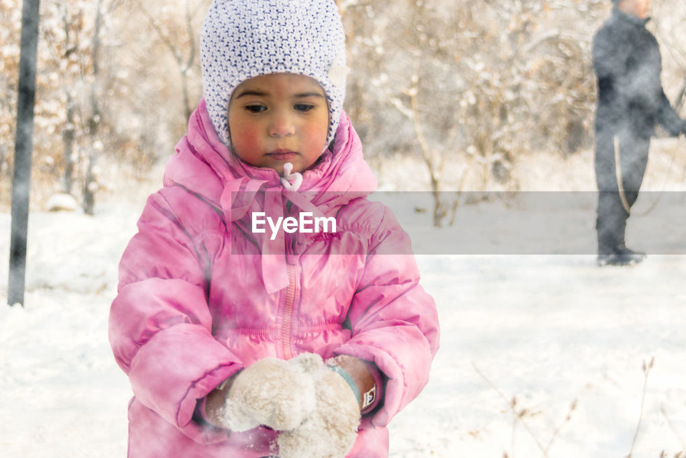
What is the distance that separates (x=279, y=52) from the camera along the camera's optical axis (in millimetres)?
1008

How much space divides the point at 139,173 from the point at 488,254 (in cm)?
603

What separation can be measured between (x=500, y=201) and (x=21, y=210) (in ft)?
20.2

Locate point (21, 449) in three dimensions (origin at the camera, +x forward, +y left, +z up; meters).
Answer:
(1.87, 0.98, -0.67)

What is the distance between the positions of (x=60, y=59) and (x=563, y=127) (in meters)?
8.35

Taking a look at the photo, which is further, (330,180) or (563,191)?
(563,191)

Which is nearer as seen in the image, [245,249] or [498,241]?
[245,249]

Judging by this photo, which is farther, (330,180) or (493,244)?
(493,244)

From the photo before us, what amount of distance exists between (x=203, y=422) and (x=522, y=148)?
27.1ft

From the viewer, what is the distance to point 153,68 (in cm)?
1269

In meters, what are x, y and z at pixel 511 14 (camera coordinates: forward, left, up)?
(7.69, -2.17, 2.76)

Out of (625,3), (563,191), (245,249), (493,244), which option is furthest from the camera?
(563,191)

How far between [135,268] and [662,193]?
7618 mm

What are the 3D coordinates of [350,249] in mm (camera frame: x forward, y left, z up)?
(1039, -13, -35)

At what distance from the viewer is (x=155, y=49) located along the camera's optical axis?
11.0 m

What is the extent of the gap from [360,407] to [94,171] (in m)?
6.36

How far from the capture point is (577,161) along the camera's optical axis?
9797mm

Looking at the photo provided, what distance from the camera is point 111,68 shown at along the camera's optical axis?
6.77 metres

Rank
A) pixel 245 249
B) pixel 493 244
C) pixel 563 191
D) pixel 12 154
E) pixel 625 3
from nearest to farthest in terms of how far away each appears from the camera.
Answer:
pixel 245 249 → pixel 625 3 → pixel 493 244 → pixel 12 154 → pixel 563 191

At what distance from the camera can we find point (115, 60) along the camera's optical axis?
22.5 ft

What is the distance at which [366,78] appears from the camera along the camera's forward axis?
888 centimetres

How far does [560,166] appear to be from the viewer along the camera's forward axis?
947 cm

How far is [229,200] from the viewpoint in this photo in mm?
969
